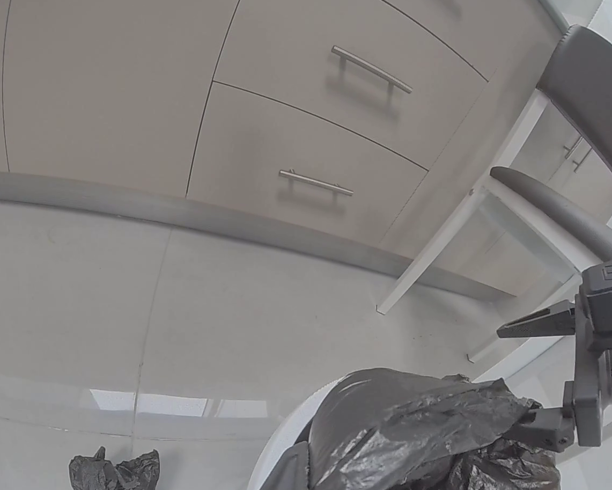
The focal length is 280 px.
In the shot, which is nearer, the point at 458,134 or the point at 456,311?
the point at 458,134

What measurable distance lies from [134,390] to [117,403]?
0.030 metres

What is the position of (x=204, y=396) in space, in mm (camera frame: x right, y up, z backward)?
(-150, -212, -345)

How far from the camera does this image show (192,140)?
46.2 centimetres

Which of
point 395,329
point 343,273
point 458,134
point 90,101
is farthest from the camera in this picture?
point 343,273

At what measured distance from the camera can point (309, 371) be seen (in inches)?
18.03

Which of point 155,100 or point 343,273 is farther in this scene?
point 343,273

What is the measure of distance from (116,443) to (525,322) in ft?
1.556

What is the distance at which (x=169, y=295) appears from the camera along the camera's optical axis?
1.523 ft

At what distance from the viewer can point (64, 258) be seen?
0.423 metres

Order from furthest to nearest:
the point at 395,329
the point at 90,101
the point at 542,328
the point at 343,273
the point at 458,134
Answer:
the point at 343,273 > the point at 395,329 > the point at 458,134 > the point at 90,101 > the point at 542,328

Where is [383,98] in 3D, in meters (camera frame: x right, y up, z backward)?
(0.135, 0.264, -0.473)

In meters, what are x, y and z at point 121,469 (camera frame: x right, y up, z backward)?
(-0.197, -0.221, -0.192)

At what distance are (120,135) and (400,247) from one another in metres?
0.658

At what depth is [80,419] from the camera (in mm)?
244

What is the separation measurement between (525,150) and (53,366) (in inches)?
39.91

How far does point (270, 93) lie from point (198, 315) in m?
0.392

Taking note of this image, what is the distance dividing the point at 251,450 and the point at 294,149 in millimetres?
498

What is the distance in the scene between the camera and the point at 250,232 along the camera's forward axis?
0.671 metres

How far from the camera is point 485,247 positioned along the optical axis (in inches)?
30.06

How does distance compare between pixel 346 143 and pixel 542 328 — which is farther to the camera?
pixel 346 143

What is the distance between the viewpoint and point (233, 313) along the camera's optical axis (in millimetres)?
492

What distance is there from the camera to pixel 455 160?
56.9 cm
